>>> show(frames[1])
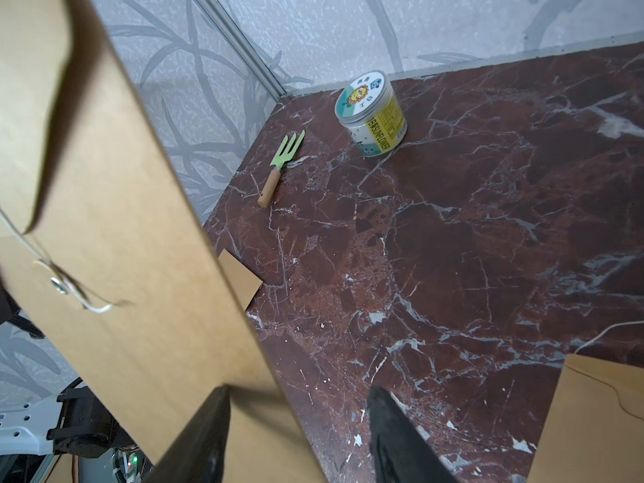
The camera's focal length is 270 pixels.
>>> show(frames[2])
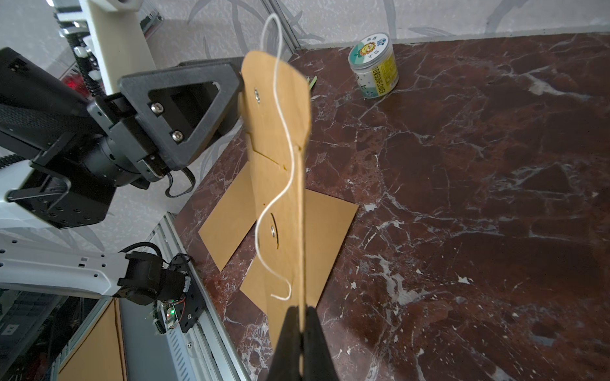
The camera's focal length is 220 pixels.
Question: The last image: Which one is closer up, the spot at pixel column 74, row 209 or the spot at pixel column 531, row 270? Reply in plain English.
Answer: The spot at pixel column 74, row 209 is nearer the lens.

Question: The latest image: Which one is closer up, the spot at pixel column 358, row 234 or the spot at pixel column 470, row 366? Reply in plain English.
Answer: Should be the spot at pixel column 470, row 366.

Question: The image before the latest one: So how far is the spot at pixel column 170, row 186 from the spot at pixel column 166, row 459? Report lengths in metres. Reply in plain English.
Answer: It comes to 0.060 meters.

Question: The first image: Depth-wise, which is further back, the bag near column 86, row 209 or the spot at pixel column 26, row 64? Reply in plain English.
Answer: The bag near column 86, row 209 is the more distant one.

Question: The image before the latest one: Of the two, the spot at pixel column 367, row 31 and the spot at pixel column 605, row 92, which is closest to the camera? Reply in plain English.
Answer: The spot at pixel column 605, row 92 is nearer the lens.

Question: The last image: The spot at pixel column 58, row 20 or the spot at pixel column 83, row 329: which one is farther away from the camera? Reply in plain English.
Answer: The spot at pixel column 83, row 329 is more distant.

